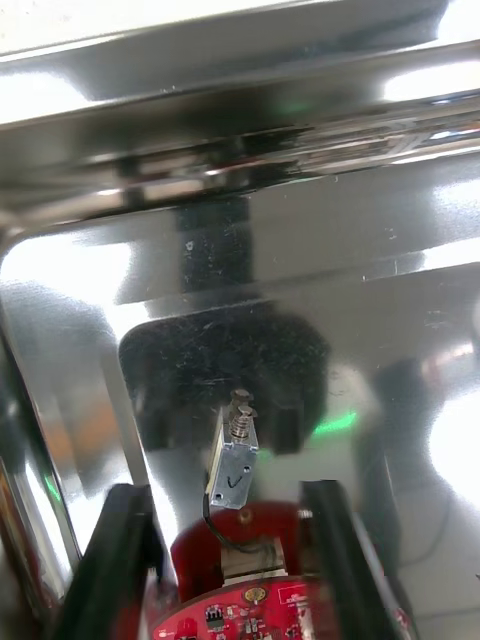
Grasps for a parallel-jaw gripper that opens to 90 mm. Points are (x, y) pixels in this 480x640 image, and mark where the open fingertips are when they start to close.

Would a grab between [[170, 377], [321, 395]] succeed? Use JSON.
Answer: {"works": false, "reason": "misses"}

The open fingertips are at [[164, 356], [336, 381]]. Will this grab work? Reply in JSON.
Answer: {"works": false, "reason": "misses"}

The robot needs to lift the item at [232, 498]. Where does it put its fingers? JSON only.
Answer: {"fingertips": [[172, 457], [279, 481]]}

